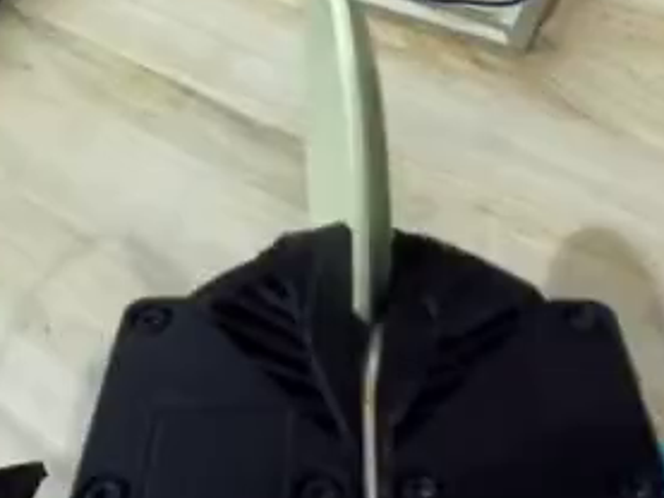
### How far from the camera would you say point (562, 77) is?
Maybe 571 mm.

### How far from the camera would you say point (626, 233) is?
Maybe 531 mm.

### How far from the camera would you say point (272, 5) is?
Maybe 672 mm.

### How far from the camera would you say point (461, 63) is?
Maybe 600 mm.

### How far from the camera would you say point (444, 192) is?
Maybe 581 mm.

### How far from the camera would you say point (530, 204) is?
Maybe 557 mm.

